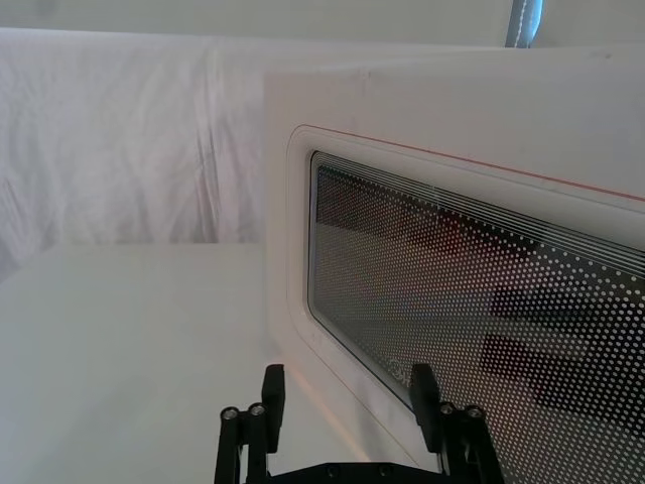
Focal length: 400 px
> Find the distance between the backdrop at 132,141 and the camera. (Unit: cm) Number only.
62.5
> Work out which of the spot at 95,286 and the spot at 1,212 is closer to the camera.
spot at 95,286
> The spot at 24,195 is it farther from camera than the spot at 236,312? Reply YES or NO.
YES
> How much distance separates the camera from the spot at 5,290 in cm? Number only.
48.0
> In this image, which is closer: the spot at 151,99 or the spot at 292,463?
spot at 292,463
